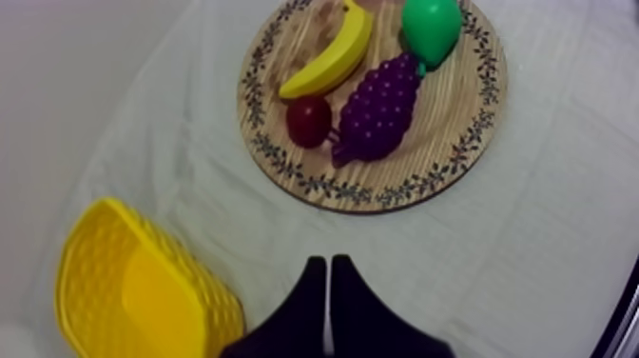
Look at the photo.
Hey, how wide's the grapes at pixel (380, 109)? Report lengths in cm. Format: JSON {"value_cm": 7.1}
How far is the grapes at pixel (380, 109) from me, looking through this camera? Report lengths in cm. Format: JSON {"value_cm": 37.3}
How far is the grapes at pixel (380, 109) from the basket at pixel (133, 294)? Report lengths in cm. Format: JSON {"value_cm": 40.1}
